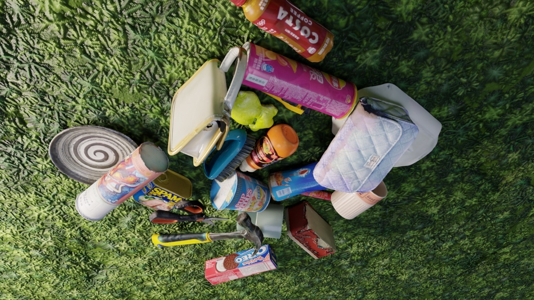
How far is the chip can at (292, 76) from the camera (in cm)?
66.0
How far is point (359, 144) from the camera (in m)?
0.697
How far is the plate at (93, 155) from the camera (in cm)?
77.3
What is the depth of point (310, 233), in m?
0.952
